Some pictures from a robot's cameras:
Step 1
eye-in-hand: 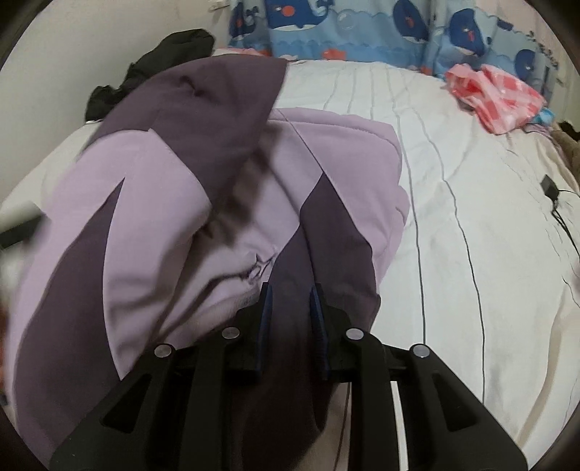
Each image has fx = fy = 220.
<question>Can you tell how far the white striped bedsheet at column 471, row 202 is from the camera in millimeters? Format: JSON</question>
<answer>{"answer_mm": 212}</answer>
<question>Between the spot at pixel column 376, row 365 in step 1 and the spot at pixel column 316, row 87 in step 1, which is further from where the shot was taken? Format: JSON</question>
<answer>{"answer": "spot at pixel column 316, row 87 in step 1"}</answer>
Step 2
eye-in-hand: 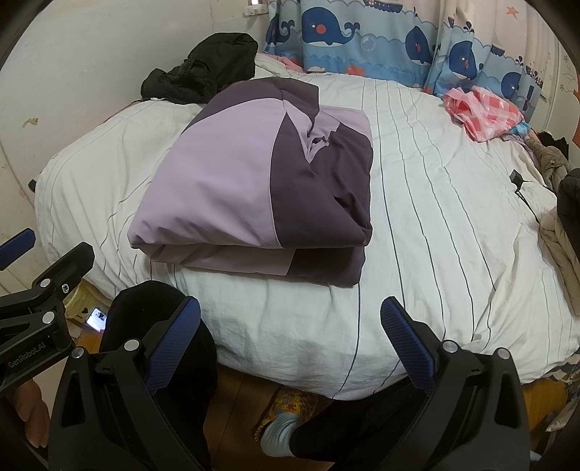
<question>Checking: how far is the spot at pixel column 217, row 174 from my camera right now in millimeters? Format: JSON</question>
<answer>{"answer_mm": 197}</answer>
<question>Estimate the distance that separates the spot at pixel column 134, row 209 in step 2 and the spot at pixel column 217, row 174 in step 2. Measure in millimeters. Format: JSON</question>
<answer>{"answer_mm": 254}</answer>
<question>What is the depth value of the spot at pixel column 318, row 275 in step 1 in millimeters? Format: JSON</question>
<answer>{"answer_mm": 126}</answer>
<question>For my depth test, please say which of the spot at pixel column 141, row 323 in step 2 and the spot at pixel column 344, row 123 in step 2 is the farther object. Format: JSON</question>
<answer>{"answer": "spot at pixel column 344, row 123 in step 2"}</answer>
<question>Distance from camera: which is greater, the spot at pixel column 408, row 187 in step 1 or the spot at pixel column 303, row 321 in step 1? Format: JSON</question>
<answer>{"answer": "spot at pixel column 408, row 187 in step 1"}</answer>
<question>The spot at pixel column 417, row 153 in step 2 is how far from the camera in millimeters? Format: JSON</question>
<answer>{"answer_mm": 459}</answer>
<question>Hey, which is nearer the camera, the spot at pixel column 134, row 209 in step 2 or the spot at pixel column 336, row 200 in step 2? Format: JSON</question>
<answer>{"answer": "spot at pixel column 336, row 200 in step 2"}</answer>
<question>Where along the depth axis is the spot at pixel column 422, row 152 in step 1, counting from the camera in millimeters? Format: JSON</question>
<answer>{"answer_mm": 289}</answer>
